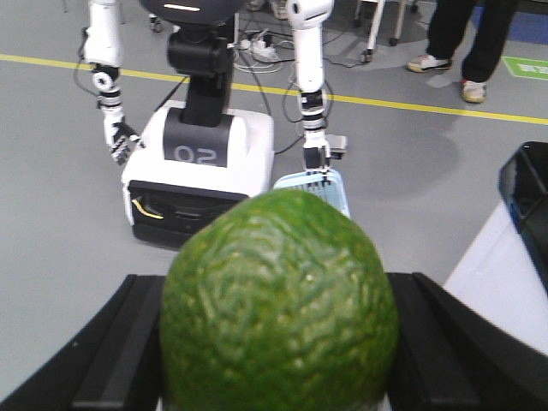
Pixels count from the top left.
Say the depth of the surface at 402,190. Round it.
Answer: approx. 6 ft
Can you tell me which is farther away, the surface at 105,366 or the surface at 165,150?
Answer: the surface at 165,150
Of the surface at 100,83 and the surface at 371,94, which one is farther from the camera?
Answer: the surface at 371,94
